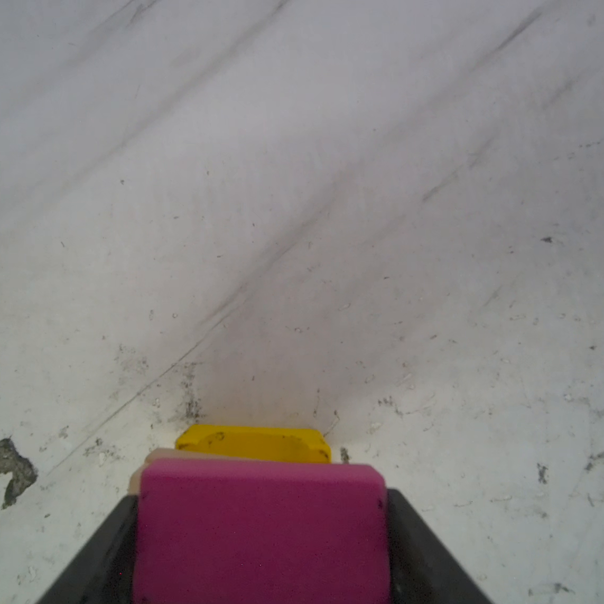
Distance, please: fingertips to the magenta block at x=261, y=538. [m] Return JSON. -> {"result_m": 0.009}
